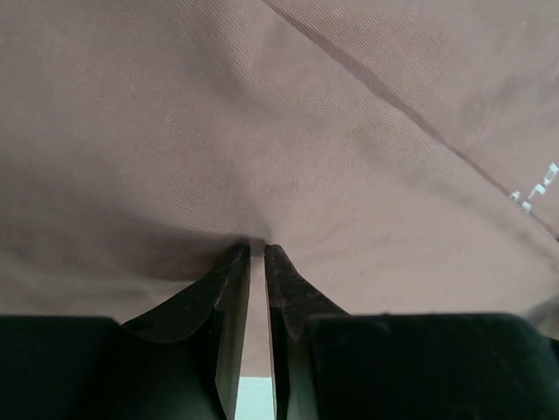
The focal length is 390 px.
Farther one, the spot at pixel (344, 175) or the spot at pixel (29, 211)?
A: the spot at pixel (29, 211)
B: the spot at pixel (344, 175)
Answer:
B
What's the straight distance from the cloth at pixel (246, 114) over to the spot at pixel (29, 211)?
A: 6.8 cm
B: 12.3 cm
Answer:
A
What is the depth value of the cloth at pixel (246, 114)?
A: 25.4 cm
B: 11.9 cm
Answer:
B
